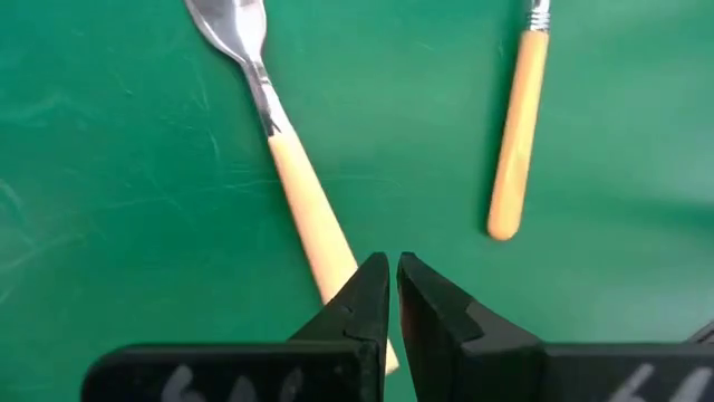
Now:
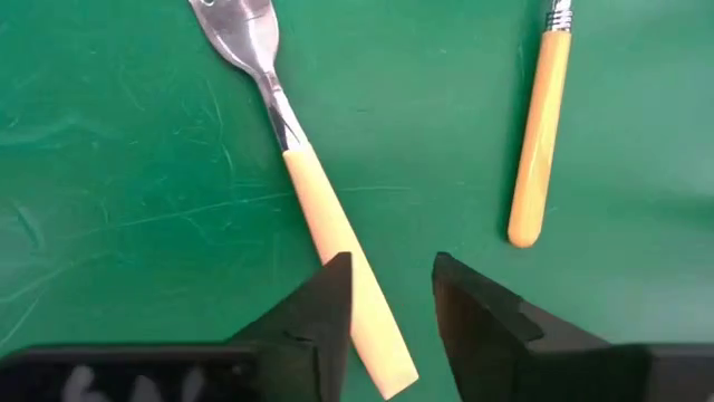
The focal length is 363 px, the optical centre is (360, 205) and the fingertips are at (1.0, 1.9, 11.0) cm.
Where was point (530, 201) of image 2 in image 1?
[508, 197]
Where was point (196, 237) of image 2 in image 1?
[181, 221]
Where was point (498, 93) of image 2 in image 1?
[478, 89]
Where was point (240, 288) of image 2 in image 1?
[224, 273]
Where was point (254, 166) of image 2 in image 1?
[240, 152]
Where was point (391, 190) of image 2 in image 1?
[374, 181]
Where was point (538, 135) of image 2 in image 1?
[516, 133]
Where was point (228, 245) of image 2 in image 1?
[212, 230]
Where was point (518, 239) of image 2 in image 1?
[496, 235]
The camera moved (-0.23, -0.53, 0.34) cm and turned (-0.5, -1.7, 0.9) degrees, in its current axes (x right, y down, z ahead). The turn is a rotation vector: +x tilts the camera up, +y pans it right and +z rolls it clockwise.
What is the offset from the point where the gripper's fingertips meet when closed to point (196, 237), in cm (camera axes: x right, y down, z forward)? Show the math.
Same point in image 1: (181, 221)
Lens distortion: small
Without the rotation = (181, 221) rotated by (0.5, 1.7, -0.9) degrees = (195, 220)
Parallax in y = 220 − 237 = -17 px
Pixels from centre = 220 − 205 = 15 px
Depth = (focal length × move down − pixels from centre × move ahead) ÷ parallax = (363 × (-0.53) − 15 × 0.34) ÷ (-17) = (-192.39 − 5.1) ÷ (-17) = -197.49 ÷ (-17) = 11.6 cm
Right of the camera = (x − centre x) × depth ÷ focal length = (196 − 360) × 11.6 ÷ 363 = -5.2 cm
Down from the camera = (y − centre y) × depth ÷ focal length = (237 − 205) × 11.6 ÷ 363 = 1.0 cm
Offset = (right, down, depth) − fingertips = (-5.2, 1.0, 11.6) − (1.0, 1.9, 11.0) = (-6.2, -0.9, 0.6) cm
Would the fingertips close on that exact spot? no
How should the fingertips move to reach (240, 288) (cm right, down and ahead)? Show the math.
Same point in image 1: (224, 273)
Lens distortion: small
Without the rotation = (224, 273) rotated by (0.5, 1.7, -0.9) degrees = (237, 271)
Parallax in y = 271 − 288 = -17 px
Pixels from centre = 271 − 205 = 66 px
Depth = (focal length × move down − pixels from centre × move ahead) ÷ parallax = (363 × (-0.53) − 66 × 0.34) ÷ (-17) = (-192.39 − 22.44) ÷ (-17) = -214.83 ÷ (-17) = 12.6 cm
Right of the camera = (x − centre x) × depth ÷ focal length = (240 − 360) × 12.6 ÷ 363 = -4.2 cm
Down from the camera = (y − centre y) × depth ÷ focal length = (288 − 205) × 12.6 ÷ 363 = 2.9 cm
Offset = (right, down, depth) − fingertips = (-4.2, 2.9, 12.6) − (1.0, 1.9, 11.0) = (-5.2, 1.0, 1.6) cm
Would the fingertips close on that exact spot? no
